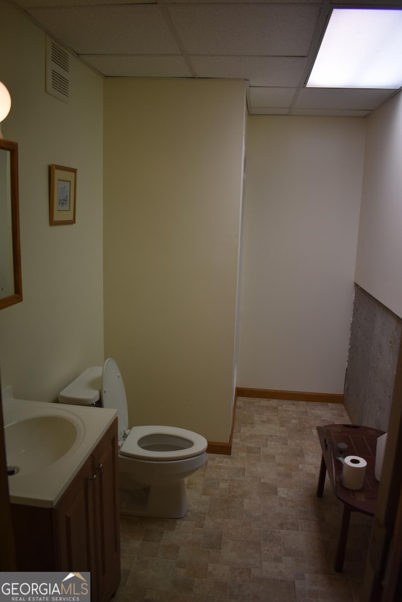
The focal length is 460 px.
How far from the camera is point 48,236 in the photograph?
2254 mm

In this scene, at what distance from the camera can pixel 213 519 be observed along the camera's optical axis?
2.62 metres

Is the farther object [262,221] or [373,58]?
[262,221]

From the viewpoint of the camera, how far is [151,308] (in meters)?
3.15

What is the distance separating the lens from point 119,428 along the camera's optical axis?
2.62 m

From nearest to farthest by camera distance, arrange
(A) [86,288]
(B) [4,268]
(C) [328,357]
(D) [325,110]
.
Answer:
1. (B) [4,268]
2. (A) [86,288]
3. (D) [325,110]
4. (C) [328,357]

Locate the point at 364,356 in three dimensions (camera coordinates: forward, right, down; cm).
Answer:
(353, 126, 43)

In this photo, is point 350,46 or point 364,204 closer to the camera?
point 350,46

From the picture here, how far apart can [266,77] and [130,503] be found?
2619 mm

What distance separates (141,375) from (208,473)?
799 mm

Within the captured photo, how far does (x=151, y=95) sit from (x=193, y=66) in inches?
16.0

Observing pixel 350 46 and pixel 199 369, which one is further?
pixel 199 369

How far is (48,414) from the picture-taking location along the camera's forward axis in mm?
1901

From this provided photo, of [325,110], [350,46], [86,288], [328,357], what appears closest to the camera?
[350,46]

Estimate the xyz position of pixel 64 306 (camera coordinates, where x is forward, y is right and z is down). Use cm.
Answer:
(249, -74, 3)

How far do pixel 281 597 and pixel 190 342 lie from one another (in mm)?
1572

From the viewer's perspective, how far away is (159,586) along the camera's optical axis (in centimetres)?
216

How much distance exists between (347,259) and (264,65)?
190 centimetres

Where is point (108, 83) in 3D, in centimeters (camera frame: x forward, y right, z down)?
(288, -58, -136)

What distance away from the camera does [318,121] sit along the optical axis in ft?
12.1

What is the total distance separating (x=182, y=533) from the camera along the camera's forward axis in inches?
98.6

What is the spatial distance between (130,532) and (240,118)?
8.24 feet

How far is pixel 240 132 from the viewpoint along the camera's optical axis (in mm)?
2883
